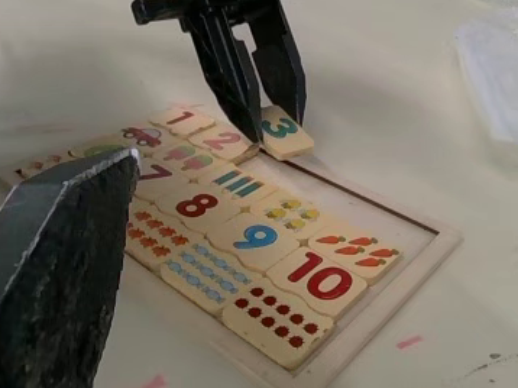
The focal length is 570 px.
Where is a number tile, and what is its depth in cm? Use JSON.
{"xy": [303, 274], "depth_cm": 23.6}
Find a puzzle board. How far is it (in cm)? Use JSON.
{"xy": [347, 322], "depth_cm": 21.8}
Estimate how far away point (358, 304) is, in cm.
22.7
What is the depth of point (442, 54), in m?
0.524
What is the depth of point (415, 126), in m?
0.384
